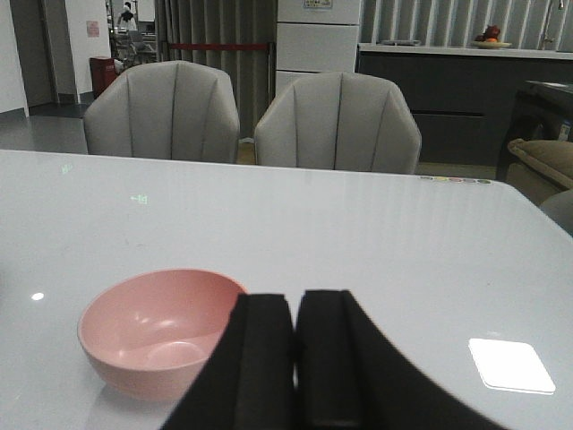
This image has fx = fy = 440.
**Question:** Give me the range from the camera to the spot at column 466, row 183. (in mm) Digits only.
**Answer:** 865

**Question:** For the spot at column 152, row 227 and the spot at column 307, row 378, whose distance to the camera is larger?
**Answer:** spot at column 152, row 227

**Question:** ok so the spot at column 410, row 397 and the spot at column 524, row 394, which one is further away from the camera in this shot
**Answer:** spot at column 524, row 394

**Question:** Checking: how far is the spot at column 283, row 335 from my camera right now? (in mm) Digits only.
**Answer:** 93

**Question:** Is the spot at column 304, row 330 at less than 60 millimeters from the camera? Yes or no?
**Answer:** No.

